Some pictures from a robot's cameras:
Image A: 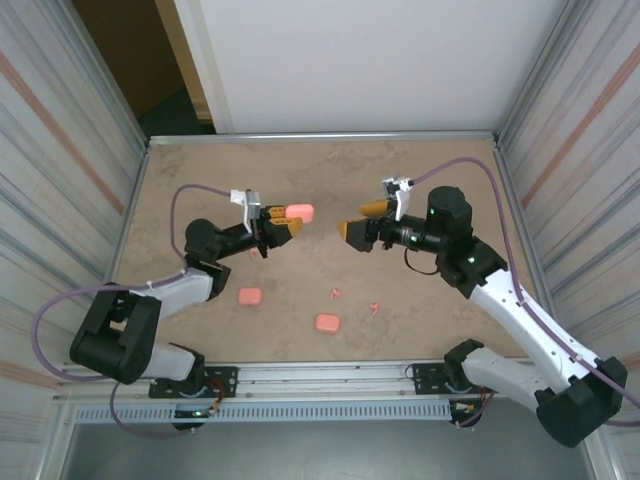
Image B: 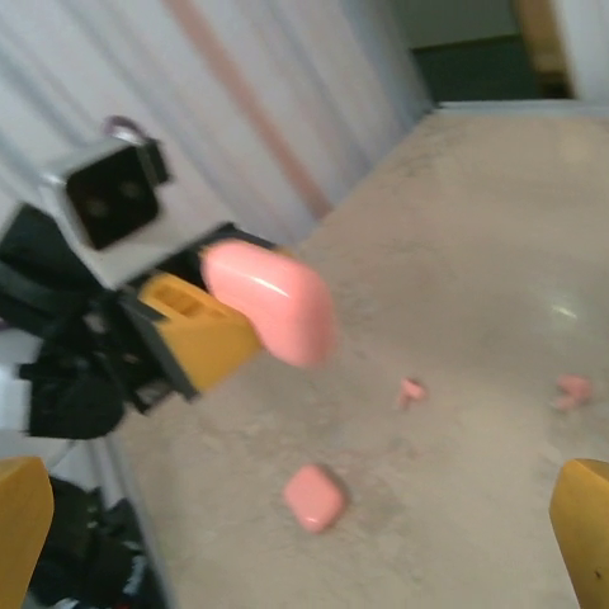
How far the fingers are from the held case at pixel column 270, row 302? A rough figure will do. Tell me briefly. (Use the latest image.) My estimate: 4 in.
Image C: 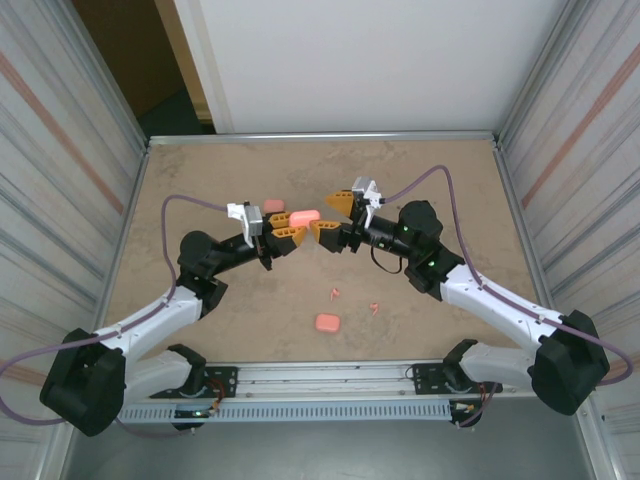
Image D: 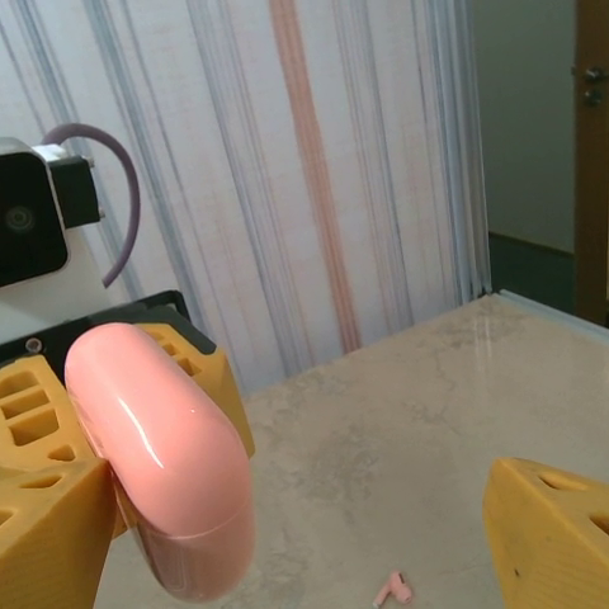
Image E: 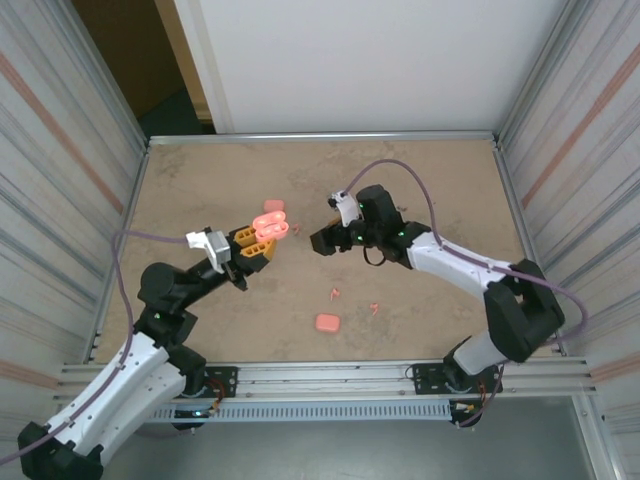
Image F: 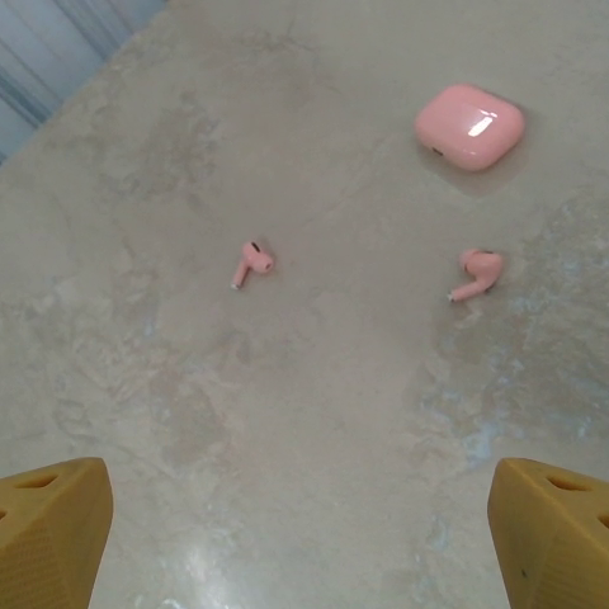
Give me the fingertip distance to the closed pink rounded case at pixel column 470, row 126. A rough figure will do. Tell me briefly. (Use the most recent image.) Roughly 10 in.
